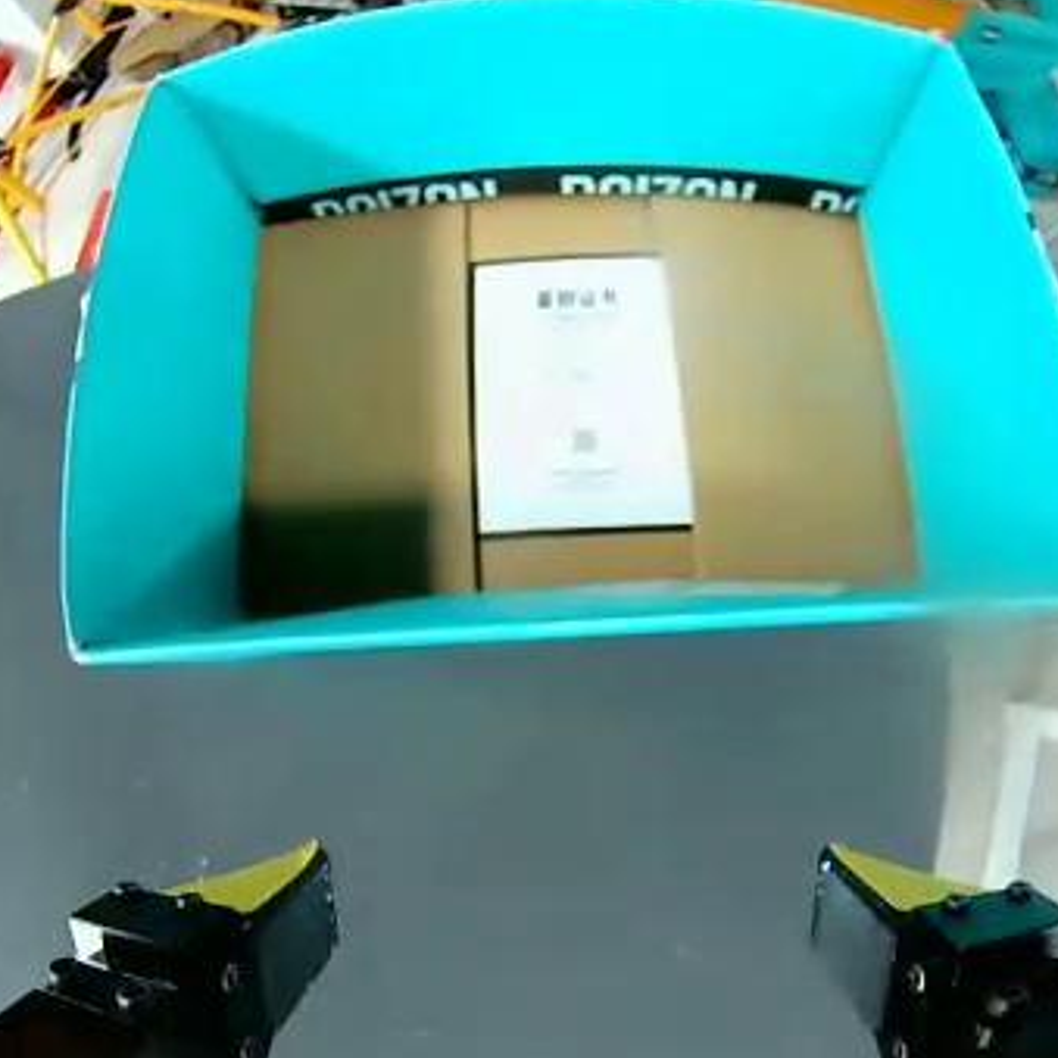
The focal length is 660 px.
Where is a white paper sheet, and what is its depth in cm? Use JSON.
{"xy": [582, 391], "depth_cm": 34.5}
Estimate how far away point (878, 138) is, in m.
0.27
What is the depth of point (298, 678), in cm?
34.9
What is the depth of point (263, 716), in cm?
34.9
